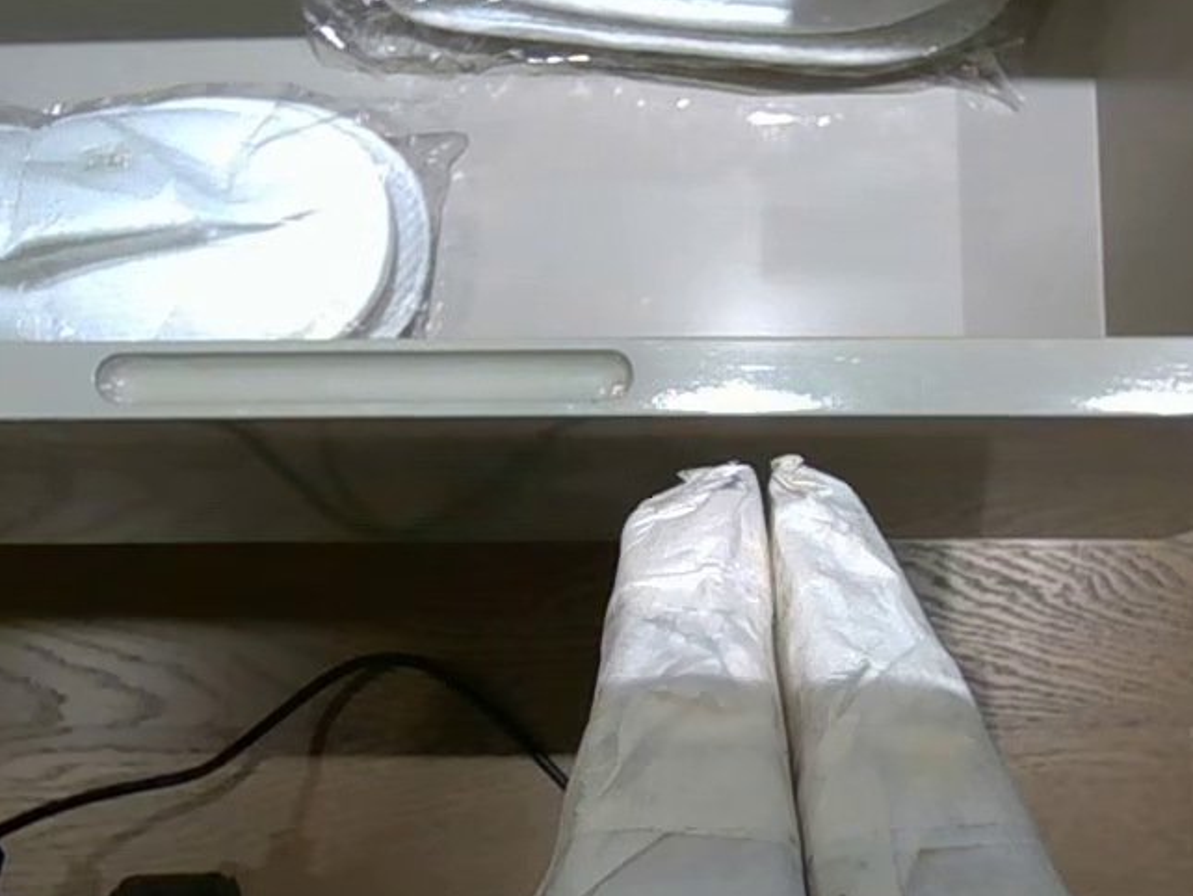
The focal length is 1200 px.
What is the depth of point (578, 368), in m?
0.274
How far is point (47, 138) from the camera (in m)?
0.455
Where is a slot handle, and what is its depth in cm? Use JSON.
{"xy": [365, 380], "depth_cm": 27.6}
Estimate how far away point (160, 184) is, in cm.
44.8
